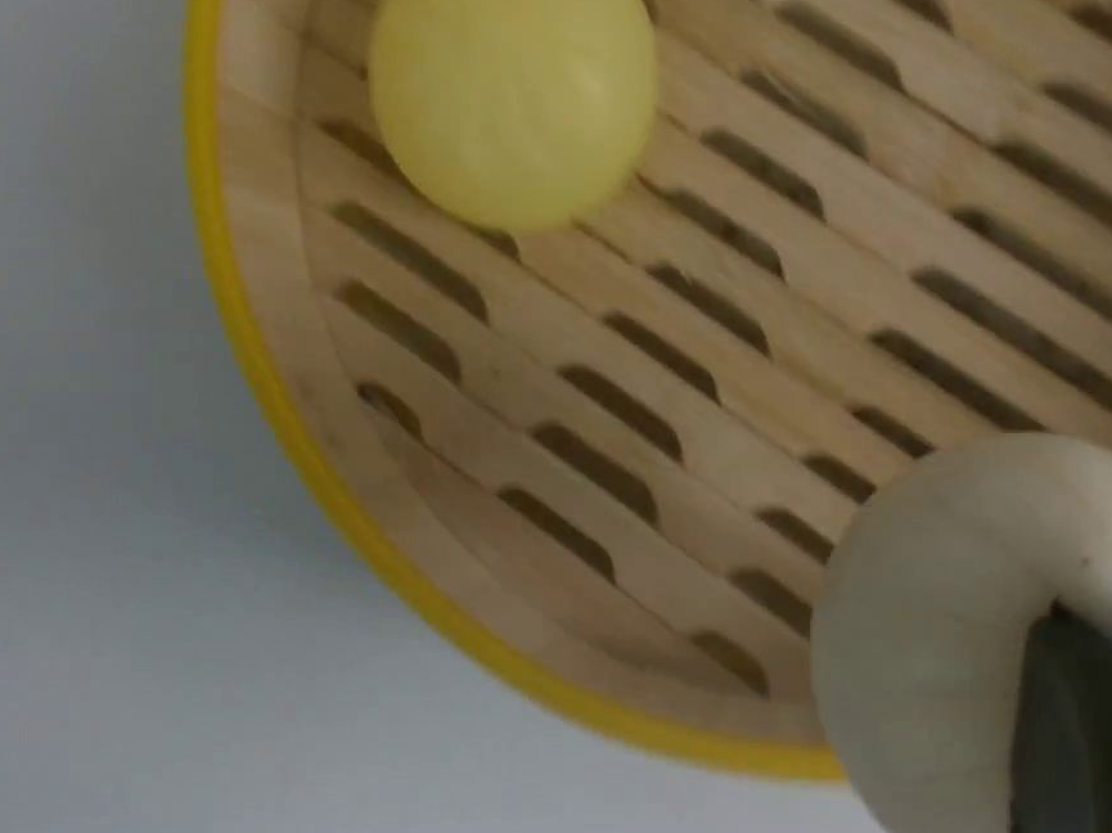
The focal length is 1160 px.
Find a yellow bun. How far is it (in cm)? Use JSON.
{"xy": [513, 66], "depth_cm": 23.0}
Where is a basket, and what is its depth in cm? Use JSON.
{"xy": [1032, 198], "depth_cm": 23.4}
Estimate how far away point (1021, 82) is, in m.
0.234
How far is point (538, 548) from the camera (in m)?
0.250
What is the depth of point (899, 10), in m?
0.239
